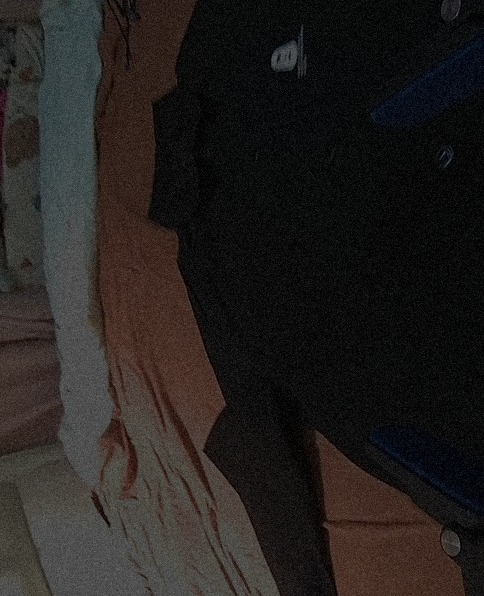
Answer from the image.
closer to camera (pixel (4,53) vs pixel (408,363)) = pixel (408,363)
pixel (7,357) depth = 4 feet
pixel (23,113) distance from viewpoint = 4 feet
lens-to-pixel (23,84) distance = 4 feet
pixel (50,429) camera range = 5 feet
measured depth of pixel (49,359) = 5 feet
